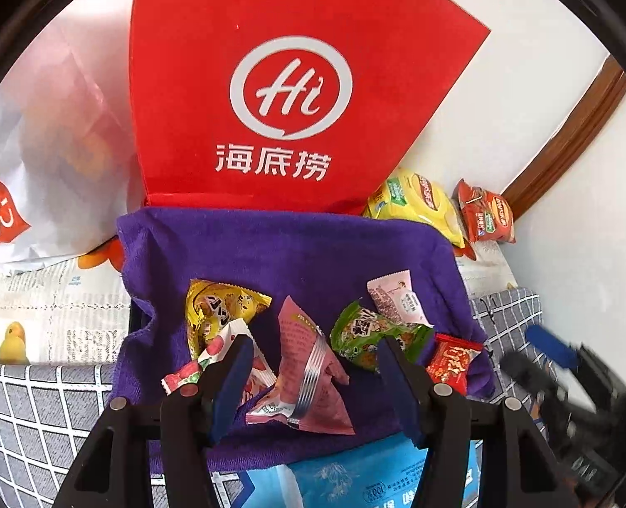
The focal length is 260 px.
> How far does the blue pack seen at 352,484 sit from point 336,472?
14 mm
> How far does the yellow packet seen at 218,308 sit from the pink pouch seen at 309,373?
69 mm
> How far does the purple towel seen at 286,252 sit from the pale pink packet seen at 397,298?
119 mm
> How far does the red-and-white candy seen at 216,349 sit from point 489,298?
369 mm
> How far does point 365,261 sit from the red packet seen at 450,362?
141 mm
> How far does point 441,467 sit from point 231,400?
72 mm
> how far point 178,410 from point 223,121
176 mm
